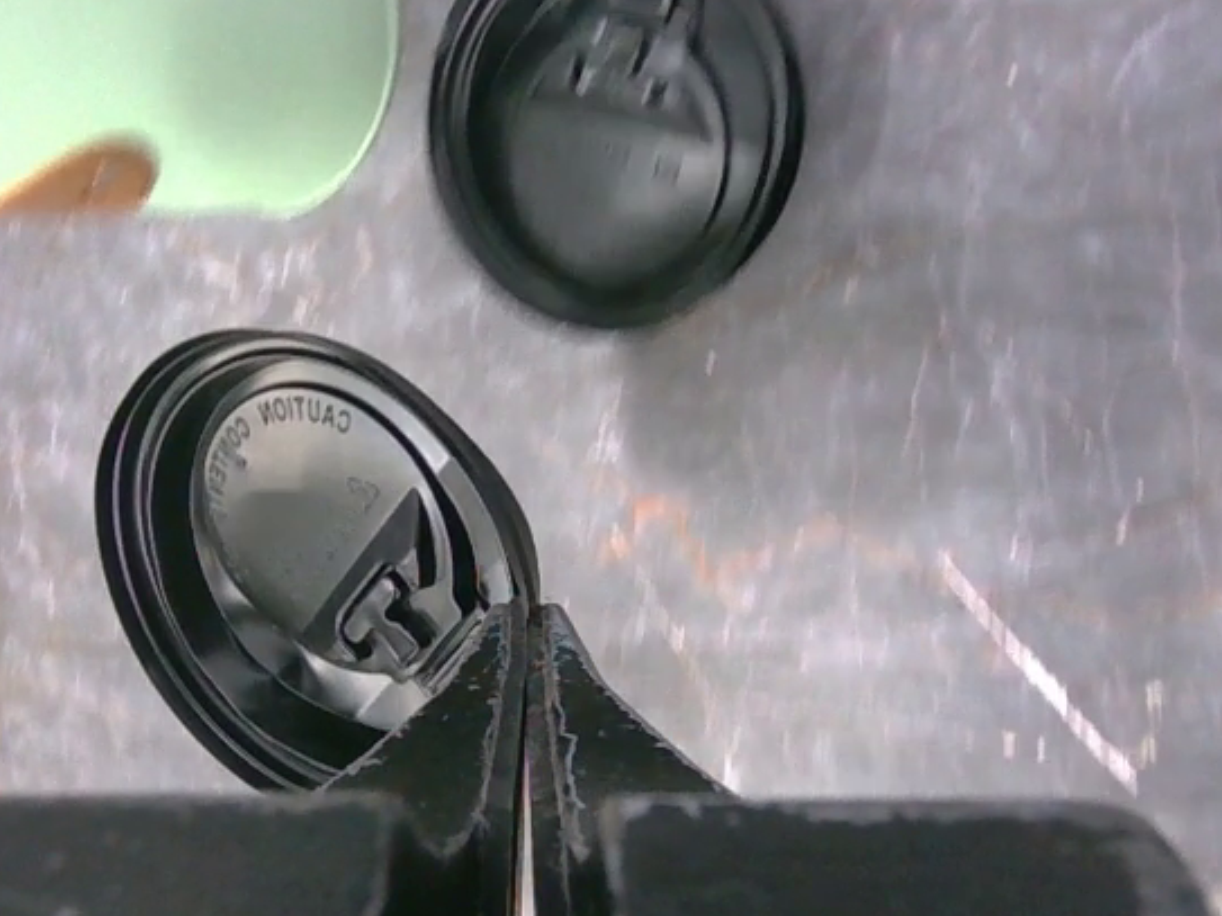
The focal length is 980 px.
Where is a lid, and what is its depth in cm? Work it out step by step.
Location: (617, 122)
Endpoints: (433, 149), (800, 149)
Apparent size = 800 - 433 = 367 px
True size ~ 9.0 cm
Depth = focal length * true size / apparent size = 980 * 9.0 / 367 = 24.0 cm
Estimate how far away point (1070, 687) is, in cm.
23.2
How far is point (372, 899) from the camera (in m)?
0.033
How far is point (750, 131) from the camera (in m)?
0.218
